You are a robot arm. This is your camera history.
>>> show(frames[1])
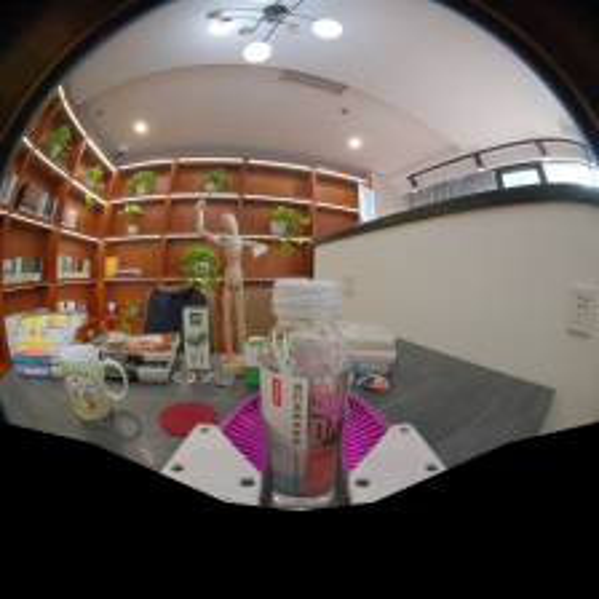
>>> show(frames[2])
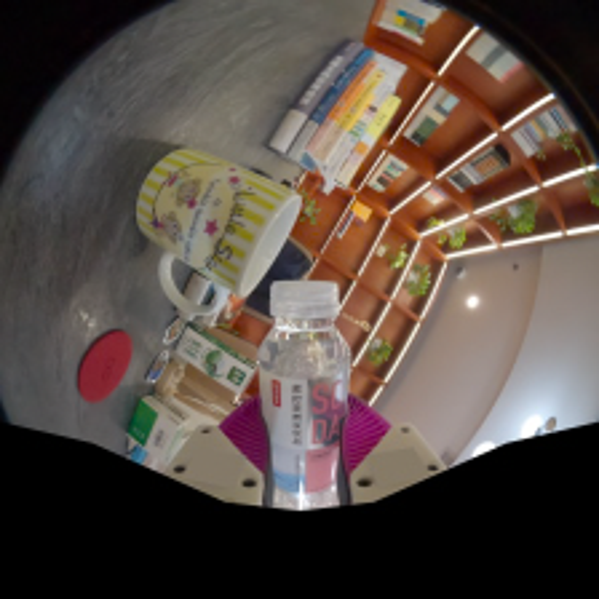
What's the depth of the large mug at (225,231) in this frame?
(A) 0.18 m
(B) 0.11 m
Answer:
(B) 0.11 m
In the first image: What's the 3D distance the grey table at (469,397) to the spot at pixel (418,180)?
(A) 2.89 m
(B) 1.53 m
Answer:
(A) 2.89 m
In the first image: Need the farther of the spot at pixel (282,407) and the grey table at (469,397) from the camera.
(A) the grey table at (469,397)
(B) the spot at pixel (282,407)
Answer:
(A) the grey table at (469,397)
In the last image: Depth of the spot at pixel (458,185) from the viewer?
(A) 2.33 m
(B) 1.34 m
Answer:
(B) 1.34 m
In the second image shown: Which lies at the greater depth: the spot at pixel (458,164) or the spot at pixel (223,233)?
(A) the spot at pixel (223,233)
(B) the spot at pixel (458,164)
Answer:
(B) the spot at pixel (458,164)
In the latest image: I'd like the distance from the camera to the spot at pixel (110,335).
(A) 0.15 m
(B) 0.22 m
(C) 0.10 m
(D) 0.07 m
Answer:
(A) 0.15 m
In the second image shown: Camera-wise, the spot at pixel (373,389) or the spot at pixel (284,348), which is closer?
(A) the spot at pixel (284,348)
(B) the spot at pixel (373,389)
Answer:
(A) the spot at pixel (284,348)
